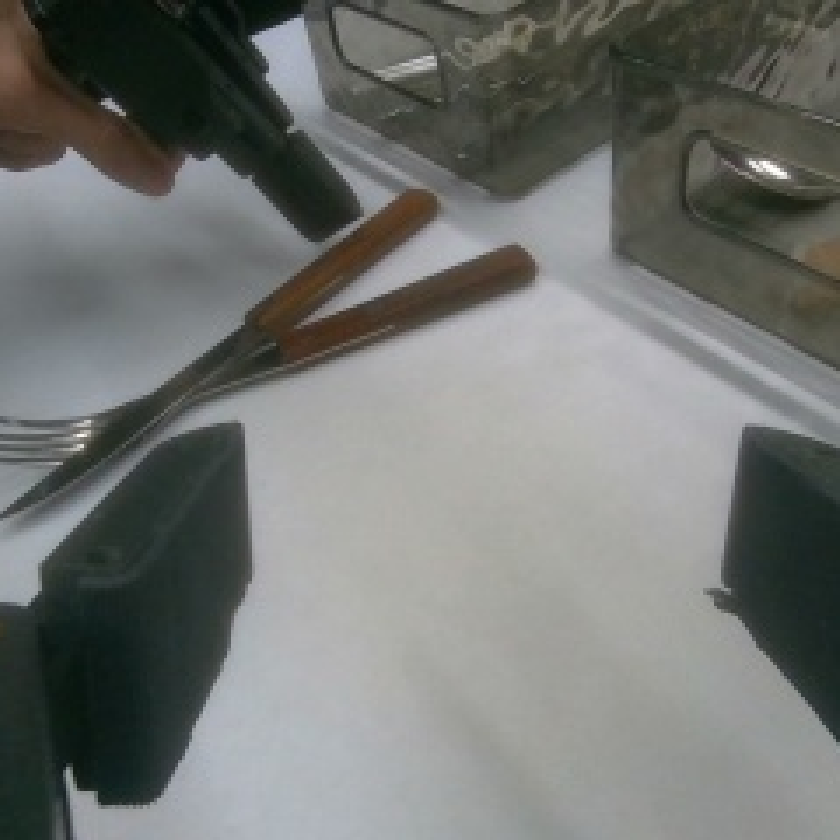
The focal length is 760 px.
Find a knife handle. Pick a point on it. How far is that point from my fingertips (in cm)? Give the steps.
Where the fingertips would meet: at (479, 464), depth ≈ 11.2 cm
Knife handle: at (467, 285), depth ≈ 27.5 cm
Forward = object depth - fingertip depth = 27.5 - 11.2 = 16.3 cm
Right of the fingertips ≈ 0.9 cm
Down from the fingertips ≈ -5.5 cm
Straight-line distance = √(forward² + right² + down²) = √(16.3² + 0.9² + (-5.5)²) = 17.2 cm
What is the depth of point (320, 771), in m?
0.179
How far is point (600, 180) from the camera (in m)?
0.323
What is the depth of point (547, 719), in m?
0.179
